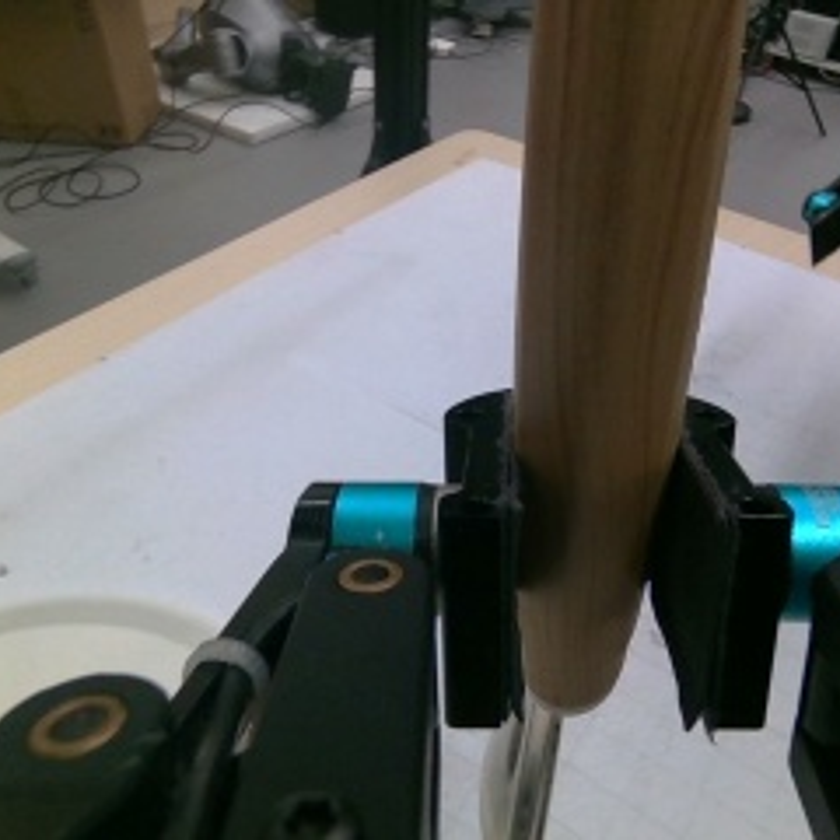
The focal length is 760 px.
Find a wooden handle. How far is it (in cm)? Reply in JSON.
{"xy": [635, 57], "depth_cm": 6.5}
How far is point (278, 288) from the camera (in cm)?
50.7
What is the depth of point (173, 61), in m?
2.389
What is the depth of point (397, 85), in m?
1.442
